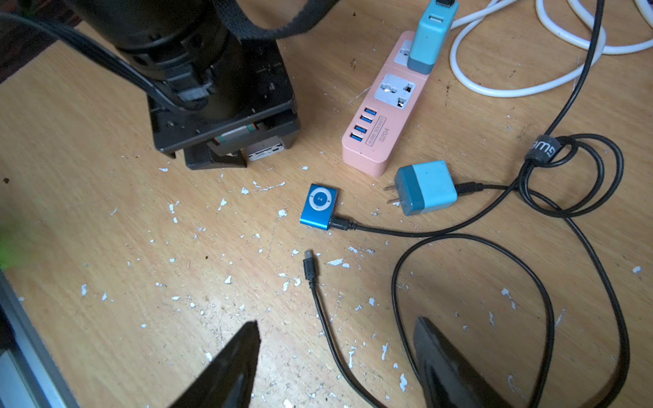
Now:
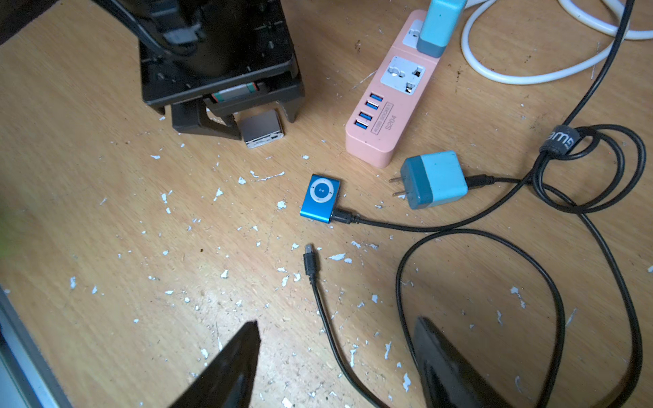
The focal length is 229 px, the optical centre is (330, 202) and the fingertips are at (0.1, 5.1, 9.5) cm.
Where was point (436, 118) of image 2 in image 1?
[427, 129]
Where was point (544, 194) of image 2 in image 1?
[530, 199]
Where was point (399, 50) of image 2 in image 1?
[391, 68]
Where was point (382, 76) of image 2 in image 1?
[375, 92]
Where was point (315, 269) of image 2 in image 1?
[315, 274]
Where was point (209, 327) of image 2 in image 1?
[213, 332]
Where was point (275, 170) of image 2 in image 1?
[277, 180]
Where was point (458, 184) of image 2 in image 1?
[448, 191]
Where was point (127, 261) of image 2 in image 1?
[135, 268]
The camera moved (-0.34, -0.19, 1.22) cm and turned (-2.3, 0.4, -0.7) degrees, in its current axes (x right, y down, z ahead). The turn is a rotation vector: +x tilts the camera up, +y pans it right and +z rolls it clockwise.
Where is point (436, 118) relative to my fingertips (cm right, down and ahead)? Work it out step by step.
Same point in image 1: (427, 129)
Lens distortion: small
With the camera's turn undone = (427, 129) rotated by (2.3, -0.4, 0.7) degrees = (427, 120)
Shift in x = 427 - 436 = -9 px, too small to triangulate
Depth ≈ 23.9 cm
Right of the camera ≈ 11.1 cm
Down from the camera ≈ -8.2 cm
Offset = (right, down, depth) - fingertips = (11.1, -8.2, 23.9) - (0.1, 5.1, 9.5) = (11.0, -13.3, 14.4) cm
Between the fingers? no
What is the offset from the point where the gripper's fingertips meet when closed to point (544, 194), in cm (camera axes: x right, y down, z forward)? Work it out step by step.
Same point in image 1: (530, 199)
Lens distortion: small
With the camera's turn undone = (530, 199) rotated by (2.3, -0.4, 0.7) degrees = (527, 192)
Shift in x = 527 - 544 = -17 px
Pixels from centre = 527 - 330 = 197 px
Depth = (focal length × move right - pixels from centre × move ahead) / shift = (229 × (-0.34) - 197 × 1.22) / (-17) = (-77.86 - 240.34) / (-17) = -318.2 / (-17) = 18.7 cm
Right of the camera = (x - centre x) × depth / focal length = (544 - 330) × 18.7 / 229 = 17.5 cm
Down from the camera = (y - centre y) × depth / focal length = (194 - 202) × 18.7 / 229 = -0.7 cm
Offset = (right, down, depth) - fingertips = (17.5, -0.7, 18.7) - (0.1, 5.1, 9.5) = (17.4, -5.8, 9.2) cm
Between the fingers? no
